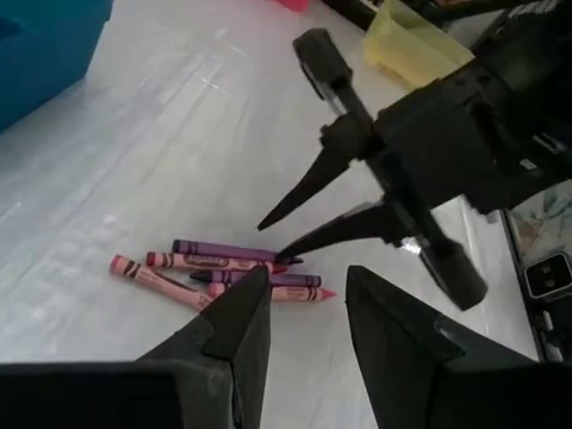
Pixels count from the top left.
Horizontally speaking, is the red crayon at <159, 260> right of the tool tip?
Nope.
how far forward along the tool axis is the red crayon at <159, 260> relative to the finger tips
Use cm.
10.1cm.
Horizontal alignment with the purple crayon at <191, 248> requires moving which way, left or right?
Left.
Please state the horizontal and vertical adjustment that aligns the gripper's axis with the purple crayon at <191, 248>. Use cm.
Left by 5.9cm, down by 4.0cm.
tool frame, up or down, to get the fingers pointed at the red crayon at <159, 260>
Down.
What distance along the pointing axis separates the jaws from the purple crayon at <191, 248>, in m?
0.115m.
